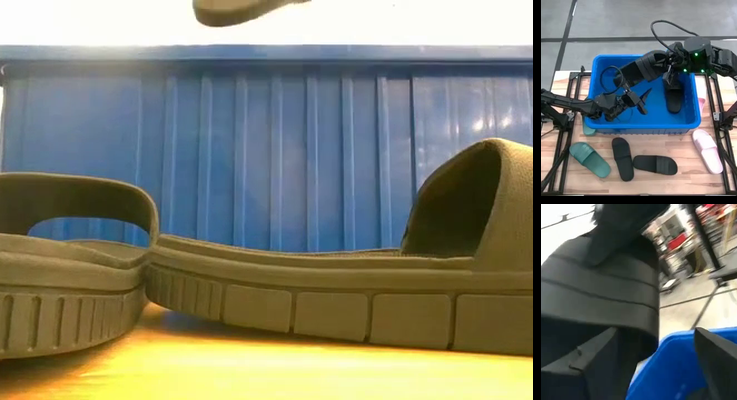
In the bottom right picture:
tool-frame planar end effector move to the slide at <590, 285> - Left by 50 mm / up by 21 mm.
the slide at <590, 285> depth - 139 mm.
